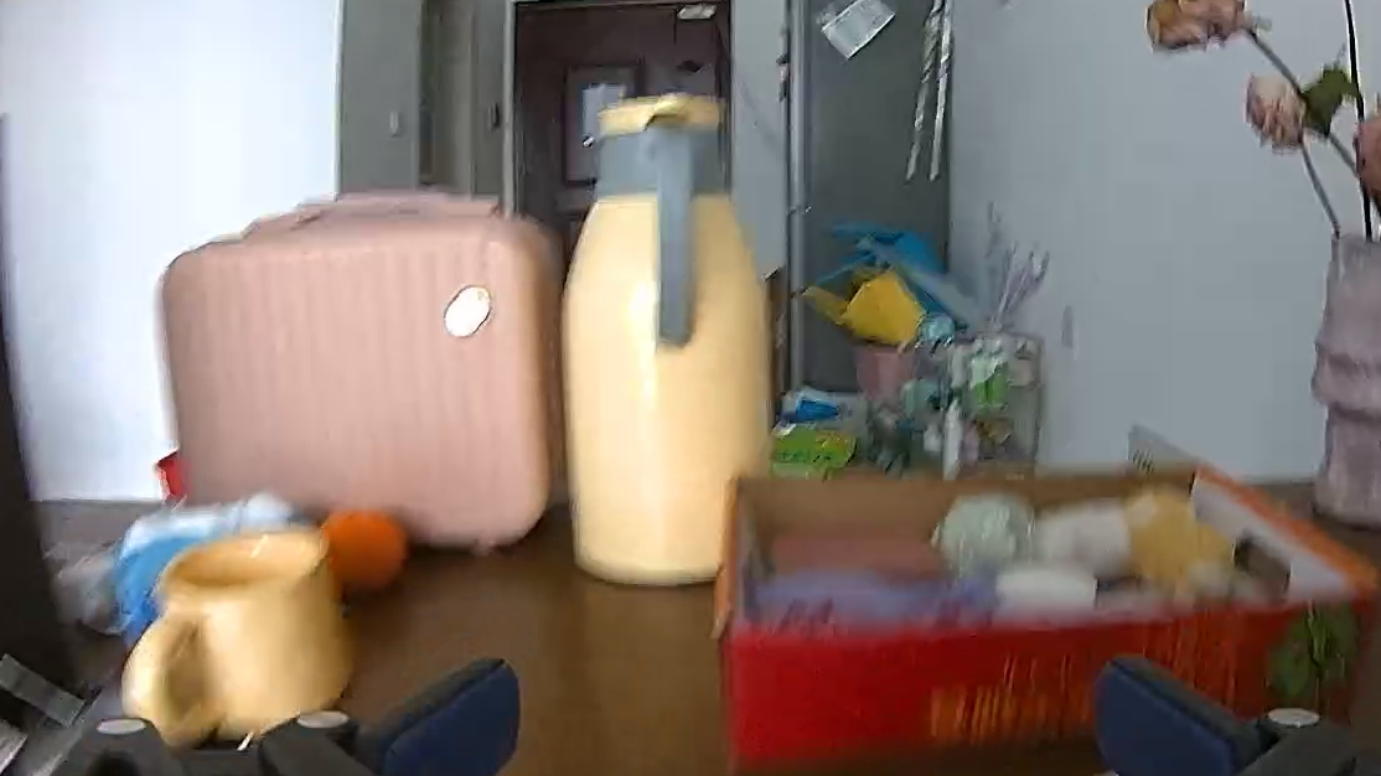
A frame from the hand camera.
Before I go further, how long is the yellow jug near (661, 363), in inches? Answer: Estimated 12in.
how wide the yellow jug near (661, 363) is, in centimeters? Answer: Around 13cm, I'd say.
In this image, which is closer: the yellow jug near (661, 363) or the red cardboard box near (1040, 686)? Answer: The red cardboard box is closer.
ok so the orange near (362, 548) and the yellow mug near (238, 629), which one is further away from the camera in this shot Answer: The orange is the more distant one.
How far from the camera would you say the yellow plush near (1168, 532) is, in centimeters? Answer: Roughly 54cm.
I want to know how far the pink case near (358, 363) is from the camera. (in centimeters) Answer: Estimated at 58cm.
